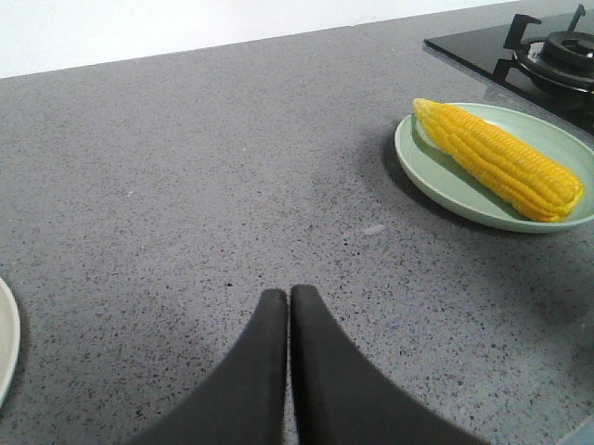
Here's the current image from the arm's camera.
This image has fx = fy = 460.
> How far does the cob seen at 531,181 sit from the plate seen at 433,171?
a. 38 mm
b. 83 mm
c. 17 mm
b.
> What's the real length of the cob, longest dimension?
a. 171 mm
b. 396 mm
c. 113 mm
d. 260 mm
a.
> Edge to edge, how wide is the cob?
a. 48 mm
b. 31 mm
a.
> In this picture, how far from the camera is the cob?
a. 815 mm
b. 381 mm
b.
